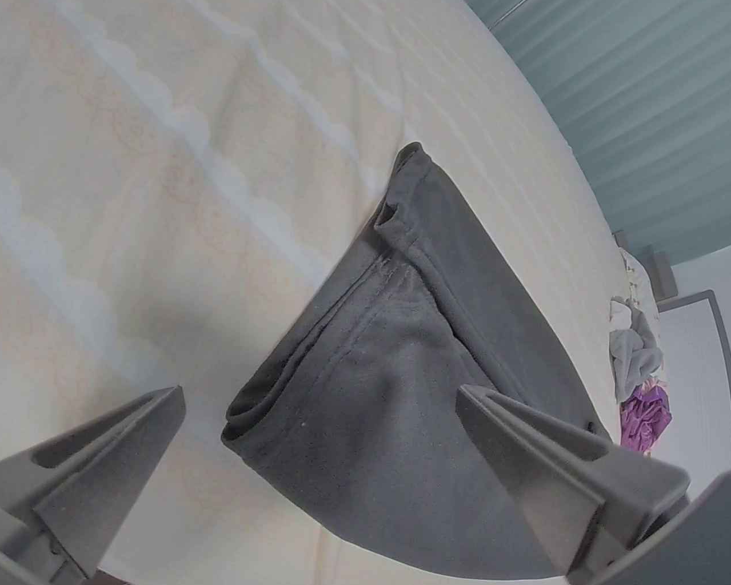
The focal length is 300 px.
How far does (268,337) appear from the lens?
0.109 metres

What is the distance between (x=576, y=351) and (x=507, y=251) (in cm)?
21.0

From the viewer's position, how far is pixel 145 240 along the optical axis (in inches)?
3.31

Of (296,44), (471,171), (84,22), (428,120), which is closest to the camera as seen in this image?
(84,22)

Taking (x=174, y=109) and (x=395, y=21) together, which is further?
(x=395, y=21)

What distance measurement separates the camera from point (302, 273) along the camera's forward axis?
126mm

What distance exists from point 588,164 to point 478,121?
4.896ft

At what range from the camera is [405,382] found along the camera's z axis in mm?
145

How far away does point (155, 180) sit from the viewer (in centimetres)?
8.8

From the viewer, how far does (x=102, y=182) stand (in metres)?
0.075

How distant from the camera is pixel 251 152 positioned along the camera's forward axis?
11.8 cm

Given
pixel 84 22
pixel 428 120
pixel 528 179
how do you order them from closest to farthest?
pixel 84 22, pixel 428 120, pixel 528 179

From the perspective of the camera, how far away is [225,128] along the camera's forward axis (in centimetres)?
11.0

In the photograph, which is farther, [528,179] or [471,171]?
[528,179]

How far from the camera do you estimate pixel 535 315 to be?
257 mm

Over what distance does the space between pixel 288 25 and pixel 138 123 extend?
0.143 meters

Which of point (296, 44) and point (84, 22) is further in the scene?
point (296, 44)

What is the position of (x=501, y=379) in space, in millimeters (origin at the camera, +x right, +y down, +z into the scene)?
(96, 63, 203)

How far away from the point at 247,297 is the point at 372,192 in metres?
0.099

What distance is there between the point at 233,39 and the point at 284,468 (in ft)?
0.708

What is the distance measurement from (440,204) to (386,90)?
109 millimetres

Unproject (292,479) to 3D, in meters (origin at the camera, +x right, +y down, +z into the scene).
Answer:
(-0.025, 0.073, 0.103)

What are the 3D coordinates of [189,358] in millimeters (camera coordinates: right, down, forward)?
(-58, 24, 88)
